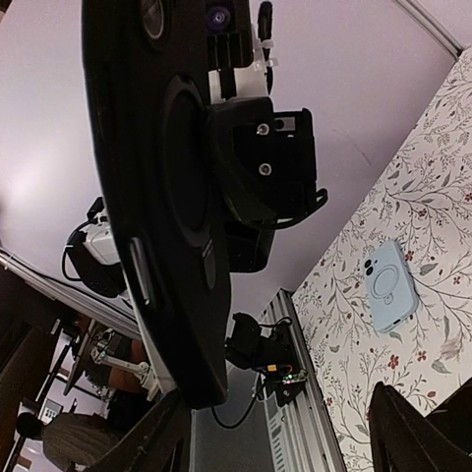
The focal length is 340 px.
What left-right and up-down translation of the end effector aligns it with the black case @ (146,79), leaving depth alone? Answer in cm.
3.1 left; 9.1 up

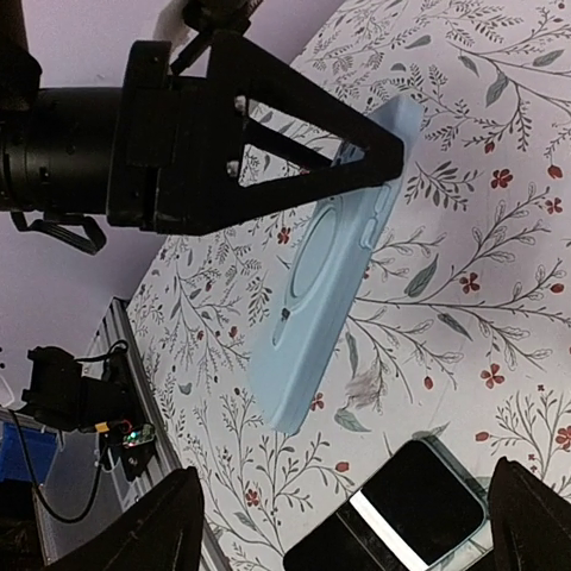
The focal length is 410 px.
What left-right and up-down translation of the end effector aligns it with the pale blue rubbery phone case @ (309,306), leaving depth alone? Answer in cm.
1.3 left; 1.0 up

